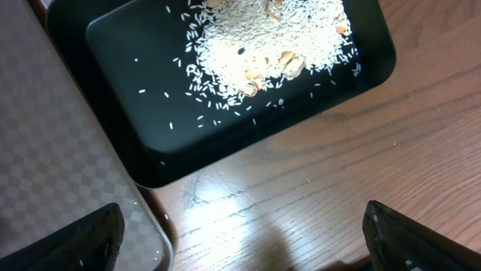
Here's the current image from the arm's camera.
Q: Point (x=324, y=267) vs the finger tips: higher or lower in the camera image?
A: lower
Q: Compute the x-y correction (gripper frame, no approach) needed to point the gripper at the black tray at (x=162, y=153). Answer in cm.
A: 8.4 centimetres to the left; 5.8 centimetres down
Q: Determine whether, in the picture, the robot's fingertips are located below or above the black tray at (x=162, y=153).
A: below
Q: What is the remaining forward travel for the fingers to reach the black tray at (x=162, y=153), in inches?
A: around 6.4 inches
